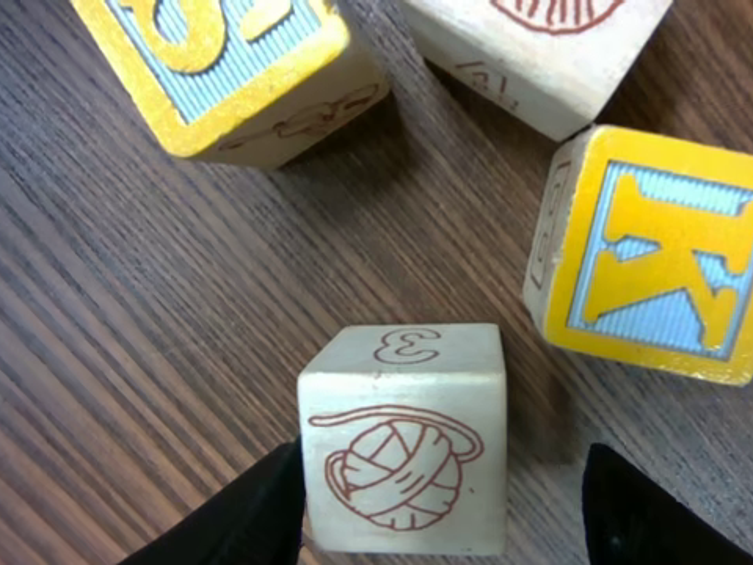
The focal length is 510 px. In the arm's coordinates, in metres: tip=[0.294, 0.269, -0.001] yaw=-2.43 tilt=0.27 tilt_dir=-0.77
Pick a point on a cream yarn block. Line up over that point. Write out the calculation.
Cream yarn block: pixel (403, 455)
Going straight down, the gripper lands at: (444, 467)
Error right in the image ≈ -0.006 m
Error up in the image ≈ 0.010 m
Image right, in the arm's axes = (cos(yaw), sin(yaw)) = (cos(-2.43), sin(-2.43)) = (-0.757, -0.653)
Image up, in the arm's axes = (-sin(yaw), cos(yaw)) = (0.653, -0.757)
Move = error right × image right + error up × image up = -0.006 × (-0.757, -0.653) + 0.010 × (0.653, -0.757) = (0.011, -0.004) m
Goal = tip + move = (0.294, 0.269) + (0.011, -0.004) = (0.305, 0.265) m
Distance to move = √(0.011² + (-0.004)²) = 0.012 m
Already lined up (within 0.02 m)? 0.012 < 0.02, so yes
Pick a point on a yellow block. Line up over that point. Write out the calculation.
Yellow block: pixel (225, 63)
Going straight down, the gripper lands at: (444, 467)
Error right in the image ≈ -0.028 m
Error up in the image ≈ 0.066 m
Image right, in the arm's axes = (cos(yaw), sin(yaw)) = (cos(-2.43), sin(-2.43)) = (-0.757, -0.653)
Image up, in the arm's axes = (-sin(yaw), cos(yaw)) = (0.653, -0.757)
Move = error right × image right + error up × image up = -0.028 × (-0.757, -0.653) + 0.066 × (0.653, -0.757) = (0.064, -0.032) m
Goal = tip + move = (0.294, 0.269) + (0.064, -0.032) = (0.358, 0.237) m
Distance to move = √(0.064² + (-0.032)²) = 0.072 m
Already lined up (within 0.02 m)? 0.072 ≥ 0.02, so no
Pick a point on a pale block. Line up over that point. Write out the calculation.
Pale block: pixel (537, 46)
Going straight down, the gripper lands at: (444, 467)
Error right in the image ≈ 0.012 m
Error up in the image ≈ 0.068 m
Image right, in the arm's axes = (cos(yaw), sin(yaw)) = (cos(-2.43), sin(-2.43)) = (-0.757, -0.653)
Image up, in the arm's axes = (-sin(yaw), cos(yaw)) = (0.653, -0.757)
Move = error right × image right + error up × image up = 0.012 × (-0.757, -0.653) + 0.068 × (0.653, -0.757) = (0.035, -0.059) m
Goal = tip + move = (0.294, 0.269) + (0.035, -0.059) = (0.329, 0.210) m
Distance to move = √(0.035² + (-0.059)²) = 0.069 m
Already lined up (within 0.02 m)? 0.069 ≥ 0.02, so no
